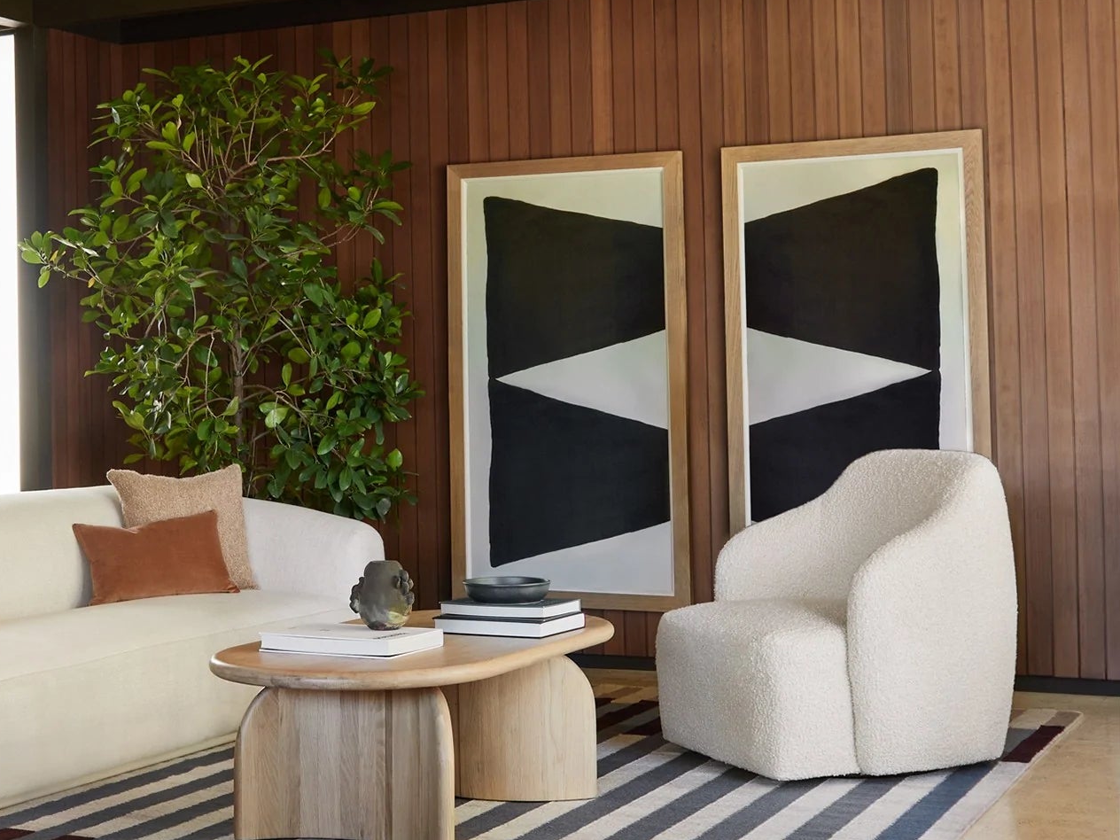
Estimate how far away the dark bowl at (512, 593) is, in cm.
473.4
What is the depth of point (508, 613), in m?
4.688
